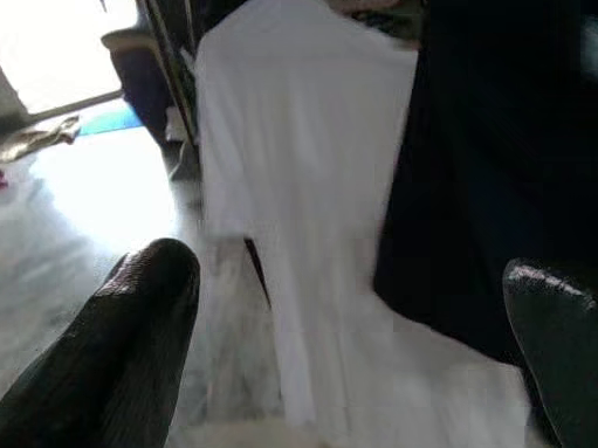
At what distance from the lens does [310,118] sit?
1.755 ft

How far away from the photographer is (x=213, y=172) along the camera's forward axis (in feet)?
2.040

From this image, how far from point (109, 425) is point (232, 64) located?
0.521 metres

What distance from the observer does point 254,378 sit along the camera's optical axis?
3.339ft

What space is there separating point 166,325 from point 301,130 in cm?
48.1

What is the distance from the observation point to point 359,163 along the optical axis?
539 millimetres

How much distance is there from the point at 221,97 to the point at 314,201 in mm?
163

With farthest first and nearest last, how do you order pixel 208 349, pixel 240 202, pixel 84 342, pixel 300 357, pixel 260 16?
pixel 208 349
pixel 300 357
pixel 240 202
pixel 260 16
pixel 84 342

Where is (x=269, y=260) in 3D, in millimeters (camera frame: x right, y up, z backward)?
(-40, -50, -660)

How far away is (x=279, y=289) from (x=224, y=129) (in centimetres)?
24.0

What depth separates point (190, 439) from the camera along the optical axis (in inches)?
36.67

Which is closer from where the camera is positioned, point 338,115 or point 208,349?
point 338,115

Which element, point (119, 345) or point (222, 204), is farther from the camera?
point (222, 204)

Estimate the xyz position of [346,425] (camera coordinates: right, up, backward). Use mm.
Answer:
(81, -338, -786)

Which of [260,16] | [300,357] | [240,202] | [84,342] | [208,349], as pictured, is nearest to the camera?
[84,342]

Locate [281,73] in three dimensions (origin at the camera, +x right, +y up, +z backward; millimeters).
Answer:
(-19, 163, -522)

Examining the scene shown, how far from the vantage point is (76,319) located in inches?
2.79

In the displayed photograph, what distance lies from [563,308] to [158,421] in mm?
71

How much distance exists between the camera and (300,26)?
494 millimetres

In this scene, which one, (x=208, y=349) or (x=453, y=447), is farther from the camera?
(x=208, y=349)

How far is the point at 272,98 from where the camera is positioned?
1.770 feet

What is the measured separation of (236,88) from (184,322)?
493 millimetres

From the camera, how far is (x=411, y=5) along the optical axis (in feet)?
1.440
